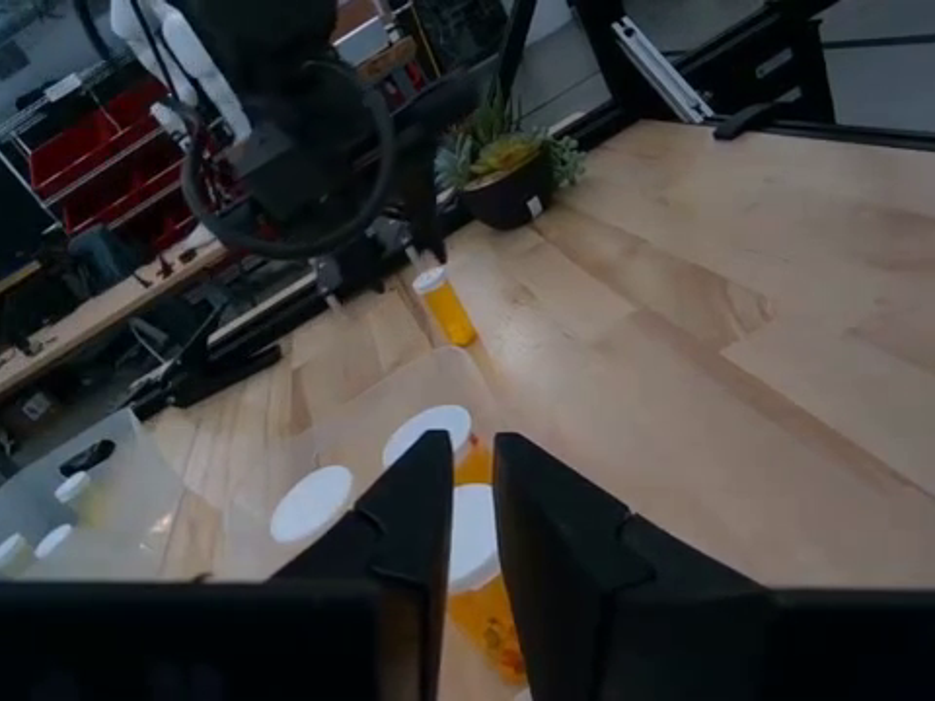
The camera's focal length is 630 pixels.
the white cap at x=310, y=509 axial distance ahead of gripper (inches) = 5.9
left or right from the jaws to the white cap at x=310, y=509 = left
